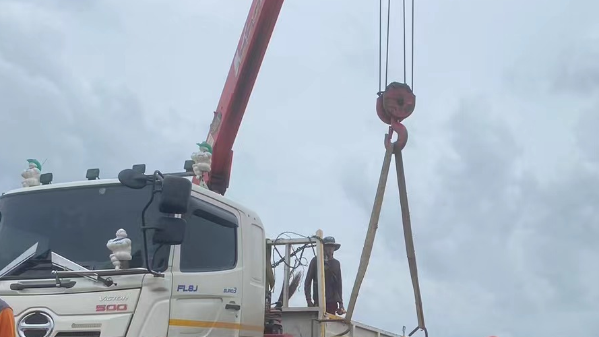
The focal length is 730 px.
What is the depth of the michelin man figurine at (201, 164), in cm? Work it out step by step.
Opposite edges: (202, 142), (199, 180)
Real size: about 34.0 cm
Apparent size = sqrt((202 - 199)^2 + (180 - 142)^2) = 38 px
Depth = focal length * real size / apparent size = 730 * 34.0 / 38 = 653.2 cm
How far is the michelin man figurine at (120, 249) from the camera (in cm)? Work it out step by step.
Opposite edges: (116, 231), (127, 268)
Real size: about 27.8 cm
Apparent size = sqrt((127 - 116)^2 + (268 - 231)^2) = 39 px
Depth = focal length * real size / apparent size = 730 * 27.8 / 39 = 520.4 cm
